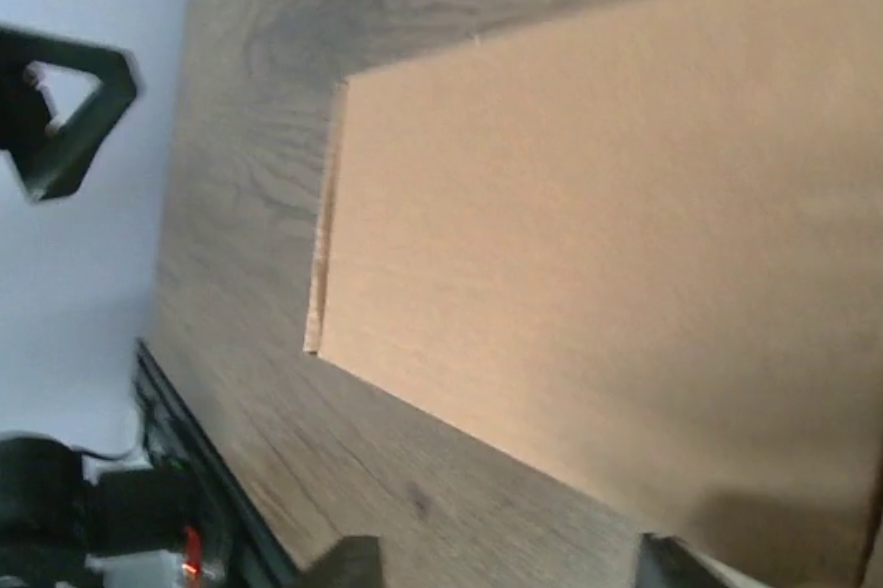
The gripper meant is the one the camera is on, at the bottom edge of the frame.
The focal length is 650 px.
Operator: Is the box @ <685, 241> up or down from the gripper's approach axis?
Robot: up
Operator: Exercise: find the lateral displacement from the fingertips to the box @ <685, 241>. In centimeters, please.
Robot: 2.7 cm to the right
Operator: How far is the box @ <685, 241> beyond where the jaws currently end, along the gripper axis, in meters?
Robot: 0.028 m
